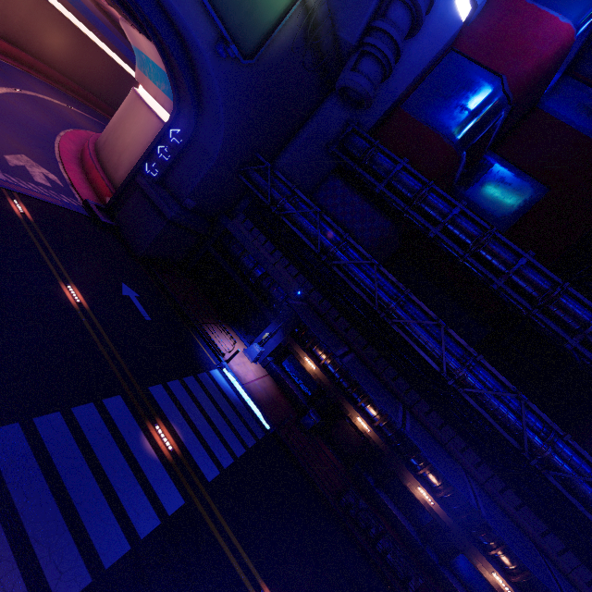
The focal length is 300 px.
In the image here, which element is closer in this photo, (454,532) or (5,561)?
(5,561)

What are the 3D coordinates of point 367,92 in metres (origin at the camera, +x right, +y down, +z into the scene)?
(4.32, -12.23, 17.83)

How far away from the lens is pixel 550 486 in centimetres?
1697

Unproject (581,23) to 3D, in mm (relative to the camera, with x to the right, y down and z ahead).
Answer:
(19733, -18838, 20469)

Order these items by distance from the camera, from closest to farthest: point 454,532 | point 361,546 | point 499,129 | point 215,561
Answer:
point 215,561 → point 361,546 → point 454,532 → point 499,129

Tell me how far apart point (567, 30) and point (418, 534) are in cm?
3427

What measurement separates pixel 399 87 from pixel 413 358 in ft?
65.9

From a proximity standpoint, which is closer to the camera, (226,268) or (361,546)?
(361,546)

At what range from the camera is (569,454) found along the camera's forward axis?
48.7ft

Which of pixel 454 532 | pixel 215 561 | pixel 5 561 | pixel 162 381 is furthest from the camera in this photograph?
pixel 454 532

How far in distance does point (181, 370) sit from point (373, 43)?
21.1 metres

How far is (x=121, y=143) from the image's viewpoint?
23.9m

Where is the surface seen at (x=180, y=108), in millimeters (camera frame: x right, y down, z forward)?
(-7799, -12686, 20047)

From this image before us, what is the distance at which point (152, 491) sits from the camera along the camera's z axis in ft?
31.1

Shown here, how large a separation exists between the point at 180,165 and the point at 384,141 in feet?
51.2

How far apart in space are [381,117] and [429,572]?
30393 mm

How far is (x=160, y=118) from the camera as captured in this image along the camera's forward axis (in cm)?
2230

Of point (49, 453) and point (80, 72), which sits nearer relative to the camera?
point (49, 453)

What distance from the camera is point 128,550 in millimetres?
7906

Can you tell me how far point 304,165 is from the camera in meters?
23.2

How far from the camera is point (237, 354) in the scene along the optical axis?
1986cm

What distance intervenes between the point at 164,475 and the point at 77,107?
49867mm

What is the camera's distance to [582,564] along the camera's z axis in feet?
48.2
